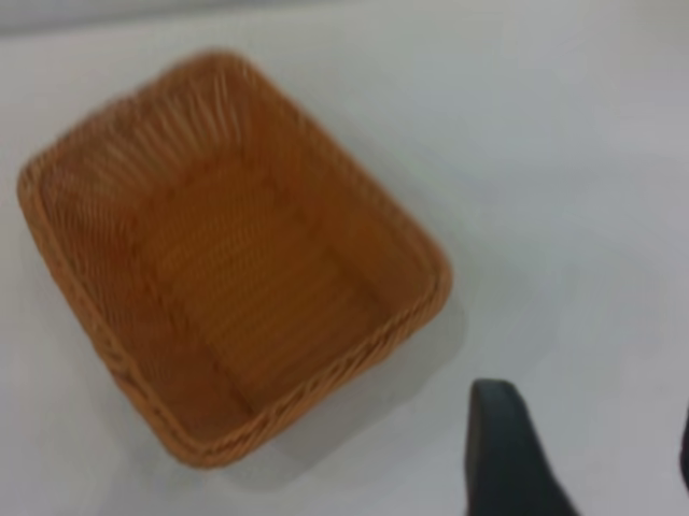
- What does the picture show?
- It shows a rectangular brown wicker-style basket with nothing in it on a pale surface, and part of a black gripper at the edge.
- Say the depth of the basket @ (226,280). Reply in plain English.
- Looks like 49.3 cm.
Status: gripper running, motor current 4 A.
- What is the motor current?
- The motor current is 4 A.
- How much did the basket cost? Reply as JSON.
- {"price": null, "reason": "can't tell from the photo"}
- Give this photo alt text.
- An empty brown woven basket sits on a white surface, with dark gripper fingers at the lower right.
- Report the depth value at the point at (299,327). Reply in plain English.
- That's 46.6 cm.
